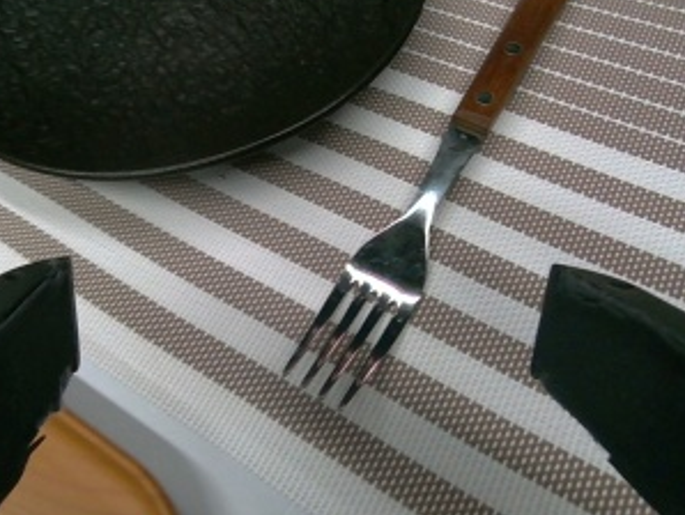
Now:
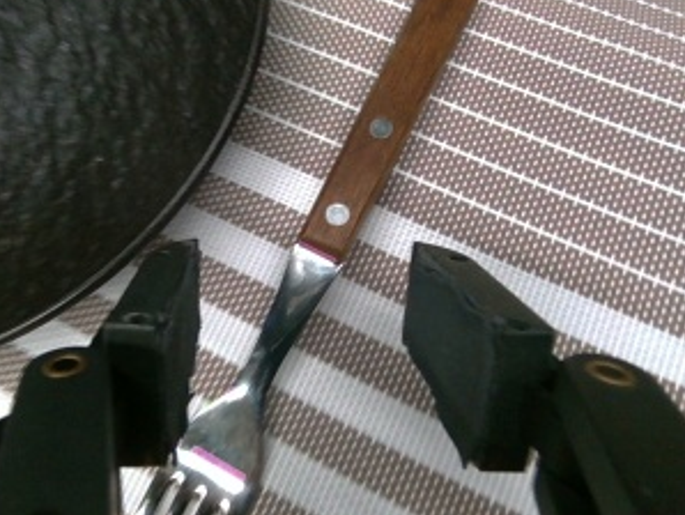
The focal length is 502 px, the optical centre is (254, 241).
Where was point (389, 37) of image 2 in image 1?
[509, 7]
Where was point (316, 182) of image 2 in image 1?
[457, 95]
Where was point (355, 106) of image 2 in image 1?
[485, 49]
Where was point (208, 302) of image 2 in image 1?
[376, 169]
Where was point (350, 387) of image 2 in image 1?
[493, 229]
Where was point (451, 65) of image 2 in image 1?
[559, 24]
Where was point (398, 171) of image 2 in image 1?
[522, 89]
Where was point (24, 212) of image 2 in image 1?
[243, 95]
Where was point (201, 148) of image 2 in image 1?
[384, 47]
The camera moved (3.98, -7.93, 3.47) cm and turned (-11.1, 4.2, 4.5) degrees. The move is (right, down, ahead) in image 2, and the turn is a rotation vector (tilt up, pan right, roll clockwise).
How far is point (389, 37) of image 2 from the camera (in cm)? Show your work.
Match in image 1: (509, 7)
Lens distortion: small
Without the rotation = (509, 7) rotated by (11.1, -4.2, -4.5) degrees = (468, -134)
Disparity in y = -134 - 37 = -171 px
Pixels from centre = -134 - 241 = -375 px
Depth = (focal length * move down - pixels from centre * move ahead) / disparity = (502 * (-7.93) - (-375) * 3.47) / (-171) = (-3980.86 - (-1301.25)) / (-171) = -2679.61 / (-171) = 15.7 cm
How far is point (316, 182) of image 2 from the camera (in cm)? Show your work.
Match in image 1: (457, 95)
Lens distortion: small
Without the rotation = (457, 95) rotated by (11.1, -4.2, -4.5) degrees = (413, -28)
Disparity in y = -28 - 182 = -210 px
Pixels from centre = -28 - 241 = -269 px
Depth = (focal length * move down - pixels from centre * move ahead) / disparity = (502 * (-7.93) - (-269) * 3.47) / (-210) = (-3980.86 - (-933.43)) / (-210) = -3047.43 / (-210) = 14.5 cm
